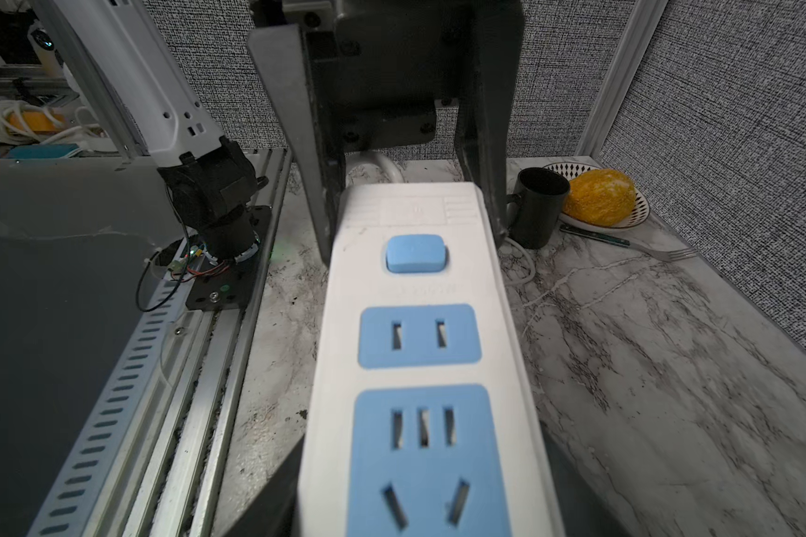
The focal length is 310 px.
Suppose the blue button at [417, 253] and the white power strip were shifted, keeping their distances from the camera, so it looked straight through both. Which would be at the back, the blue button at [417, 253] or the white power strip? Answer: The blue button
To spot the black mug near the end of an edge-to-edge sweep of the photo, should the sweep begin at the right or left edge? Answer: Left
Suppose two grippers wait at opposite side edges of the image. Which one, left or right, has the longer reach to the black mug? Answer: Left
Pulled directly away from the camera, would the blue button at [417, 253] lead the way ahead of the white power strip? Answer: Yes
